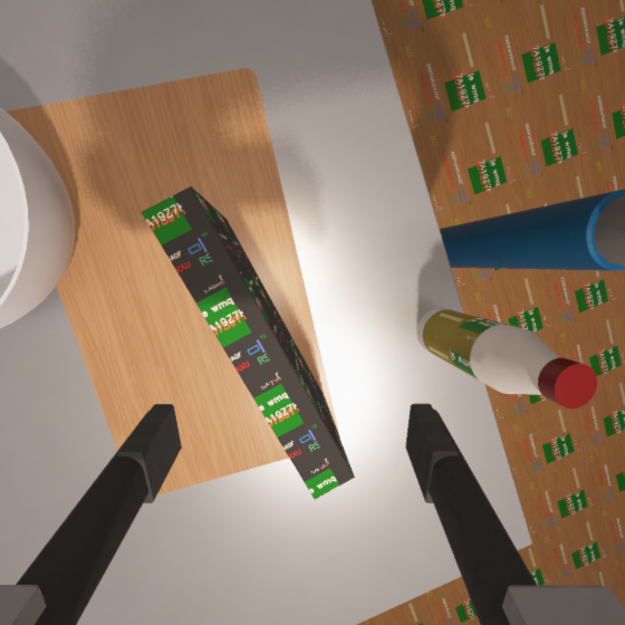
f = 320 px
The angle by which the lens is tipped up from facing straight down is 11°.
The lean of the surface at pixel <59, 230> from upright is 8°.
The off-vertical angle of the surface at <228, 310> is 90°.
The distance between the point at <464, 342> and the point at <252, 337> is 18.7 cm.
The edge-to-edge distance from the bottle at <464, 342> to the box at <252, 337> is 12.6 cm.
